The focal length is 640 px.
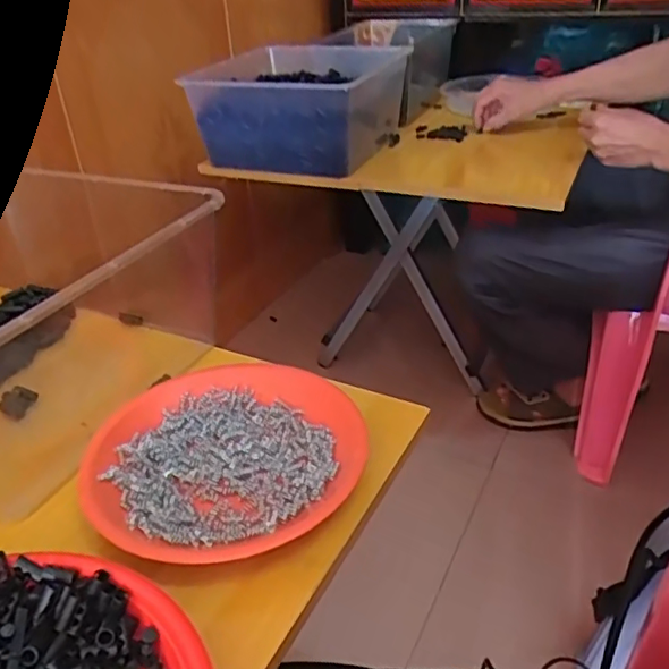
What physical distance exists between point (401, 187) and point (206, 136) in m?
0.325

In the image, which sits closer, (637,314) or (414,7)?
(637,314)

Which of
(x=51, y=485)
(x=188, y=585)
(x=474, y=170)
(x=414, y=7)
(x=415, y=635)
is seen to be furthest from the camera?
(x=414, y=7)

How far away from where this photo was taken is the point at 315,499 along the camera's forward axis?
425 millimetres

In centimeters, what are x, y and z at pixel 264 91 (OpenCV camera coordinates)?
(-10.0, -34.8, 91.6)

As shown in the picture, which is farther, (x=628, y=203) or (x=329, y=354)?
(x=329, y=354)

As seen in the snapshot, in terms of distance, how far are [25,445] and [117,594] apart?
20.3 cm

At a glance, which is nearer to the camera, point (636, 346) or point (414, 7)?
point (636, 346)

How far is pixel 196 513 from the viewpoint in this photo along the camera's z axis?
42.6 cm

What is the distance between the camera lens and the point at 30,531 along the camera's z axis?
42.6 centimetres

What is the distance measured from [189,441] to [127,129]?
2.554ft

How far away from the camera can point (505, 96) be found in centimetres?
116.9

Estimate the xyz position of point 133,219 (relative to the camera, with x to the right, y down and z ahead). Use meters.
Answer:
(-0.360, -0.206, 1.145)

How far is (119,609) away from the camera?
1.120 ft

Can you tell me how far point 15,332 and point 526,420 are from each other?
1024 mm

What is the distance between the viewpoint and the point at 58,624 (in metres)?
0.343

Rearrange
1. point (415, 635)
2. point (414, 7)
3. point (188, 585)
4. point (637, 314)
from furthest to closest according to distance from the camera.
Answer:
1. point (414, 7)
2. point (637, 314)
3. point (415, 635)
4. point (188, 585)

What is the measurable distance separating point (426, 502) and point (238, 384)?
0.664 metres

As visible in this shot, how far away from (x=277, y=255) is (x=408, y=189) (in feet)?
2.177

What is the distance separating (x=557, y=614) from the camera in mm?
943

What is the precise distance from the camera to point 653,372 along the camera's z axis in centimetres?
121.6

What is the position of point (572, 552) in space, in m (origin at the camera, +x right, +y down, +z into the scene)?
(0.380, 0.349, 1.025)

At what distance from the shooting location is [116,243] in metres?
1.159
